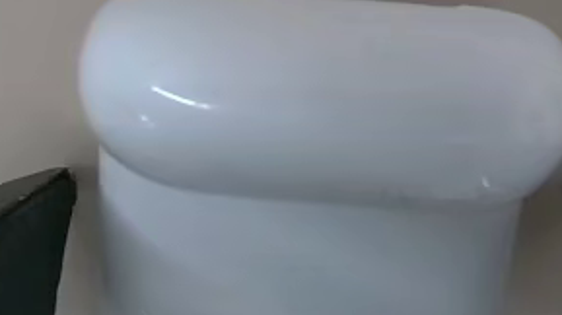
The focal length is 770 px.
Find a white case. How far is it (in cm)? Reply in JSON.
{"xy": [327, 205], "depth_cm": 8.5}
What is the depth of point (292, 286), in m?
0.089
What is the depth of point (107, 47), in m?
0.076
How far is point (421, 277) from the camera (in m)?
0.089
